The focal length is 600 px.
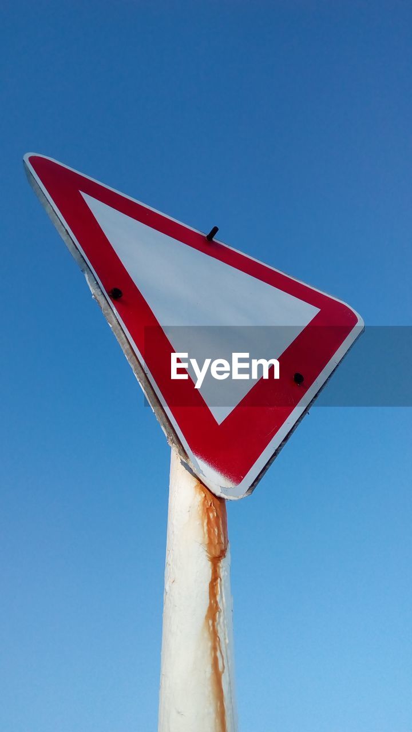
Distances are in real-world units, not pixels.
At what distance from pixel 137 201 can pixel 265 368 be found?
0.51m

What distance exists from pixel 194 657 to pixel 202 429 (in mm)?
343

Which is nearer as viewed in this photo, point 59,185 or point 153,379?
point 153,379

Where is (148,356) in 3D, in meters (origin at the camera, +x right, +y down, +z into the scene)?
(-0.10, -0.02, 1.02)

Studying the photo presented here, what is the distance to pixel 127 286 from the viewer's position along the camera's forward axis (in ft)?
3.61

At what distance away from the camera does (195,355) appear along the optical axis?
106 cm

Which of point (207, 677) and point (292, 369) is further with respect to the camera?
point (292, 369)

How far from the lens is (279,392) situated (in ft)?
3.65

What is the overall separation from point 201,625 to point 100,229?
748 mm

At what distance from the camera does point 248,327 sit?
3.82ft

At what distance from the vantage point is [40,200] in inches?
47.4

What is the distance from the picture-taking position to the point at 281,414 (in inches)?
42.6

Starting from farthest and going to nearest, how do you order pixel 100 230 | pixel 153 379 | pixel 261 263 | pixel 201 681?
1. pixel 261 263
2. pixel 100 230
3. pixel 153 379
4. pixel 201 681

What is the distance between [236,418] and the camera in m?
1.04

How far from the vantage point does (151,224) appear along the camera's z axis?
4.28ft

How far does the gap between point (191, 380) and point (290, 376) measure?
217 millimetres

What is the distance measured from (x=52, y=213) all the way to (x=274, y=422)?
0.59 metres

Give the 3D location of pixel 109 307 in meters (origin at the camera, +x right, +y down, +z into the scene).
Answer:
(-0.17, -0.10, 1.06)

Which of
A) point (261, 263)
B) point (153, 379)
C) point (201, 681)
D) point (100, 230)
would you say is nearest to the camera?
point (201, 681)

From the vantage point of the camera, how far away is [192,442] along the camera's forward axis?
977 mm

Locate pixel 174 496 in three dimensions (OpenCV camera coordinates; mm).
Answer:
(-52, 219, 1006)

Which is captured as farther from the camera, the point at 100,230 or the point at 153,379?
the point at 100,230

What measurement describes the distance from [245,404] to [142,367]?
0.20m
